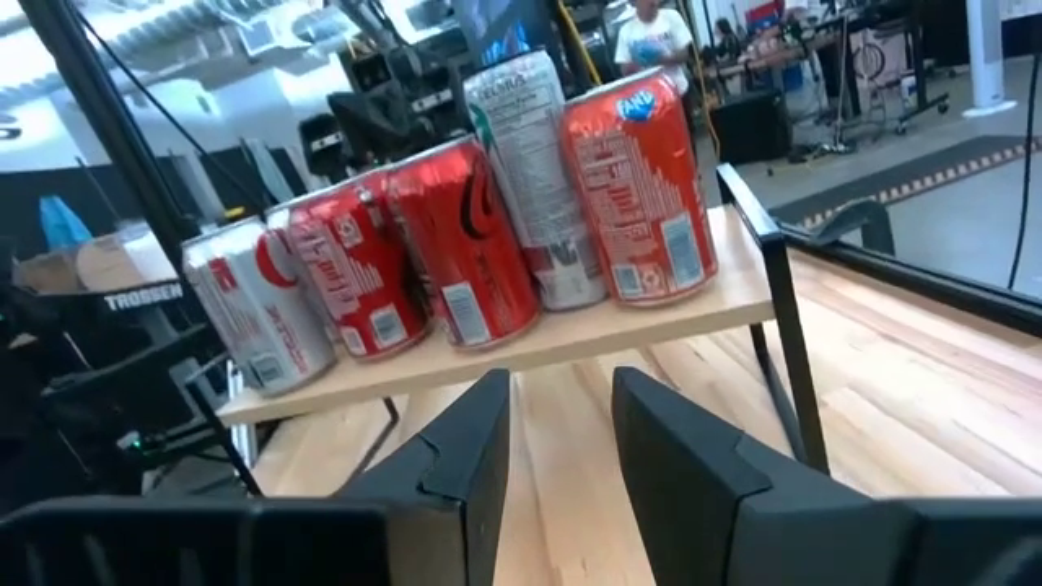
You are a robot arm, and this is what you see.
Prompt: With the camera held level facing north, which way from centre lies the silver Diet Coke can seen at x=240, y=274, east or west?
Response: West.

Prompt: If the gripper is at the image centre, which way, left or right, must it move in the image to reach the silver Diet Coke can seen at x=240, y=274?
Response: Left.

